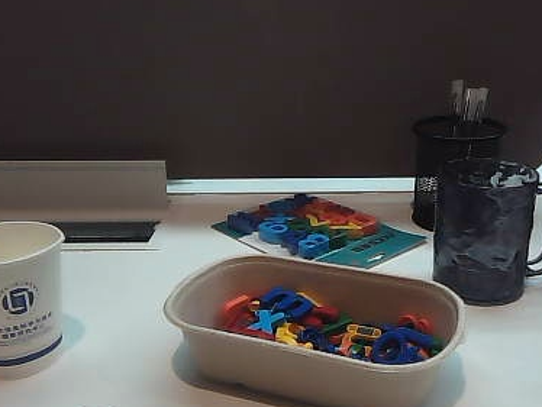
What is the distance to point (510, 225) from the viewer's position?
0.476m

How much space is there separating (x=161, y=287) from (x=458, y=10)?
0.401 m

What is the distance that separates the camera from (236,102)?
2.338 feet

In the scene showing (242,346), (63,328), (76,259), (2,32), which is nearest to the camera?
(242,346)

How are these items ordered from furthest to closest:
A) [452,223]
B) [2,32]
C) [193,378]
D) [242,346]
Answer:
[2,32] → [452,223] → [193,378] → [242,346]

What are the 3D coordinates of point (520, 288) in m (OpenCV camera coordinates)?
(0.196, 0.067, 0.506)

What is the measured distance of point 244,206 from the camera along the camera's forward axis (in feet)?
2.369

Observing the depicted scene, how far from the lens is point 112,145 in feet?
2.425

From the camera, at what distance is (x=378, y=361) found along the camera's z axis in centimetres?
36.7

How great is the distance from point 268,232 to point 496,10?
32.1 centimetres

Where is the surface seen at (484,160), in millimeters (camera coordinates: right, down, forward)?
(173, -35, 525)

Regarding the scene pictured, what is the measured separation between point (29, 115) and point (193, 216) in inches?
8.27

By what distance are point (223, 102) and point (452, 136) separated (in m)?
0.246

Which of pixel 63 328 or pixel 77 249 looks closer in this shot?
pixel 63 328

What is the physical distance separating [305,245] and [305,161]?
169mm

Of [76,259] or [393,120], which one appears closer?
[76,259]

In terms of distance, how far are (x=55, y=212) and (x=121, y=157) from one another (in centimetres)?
9.1

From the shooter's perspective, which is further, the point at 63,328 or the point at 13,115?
the point at 13,115

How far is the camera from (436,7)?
66.2 centimetres

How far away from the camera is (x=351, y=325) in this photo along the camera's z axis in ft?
1.464

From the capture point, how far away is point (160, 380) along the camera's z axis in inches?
16.84

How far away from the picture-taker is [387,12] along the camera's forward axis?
0.667m

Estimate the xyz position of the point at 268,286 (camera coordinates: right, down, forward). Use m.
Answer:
(-0.002, 0.061, 0.482)
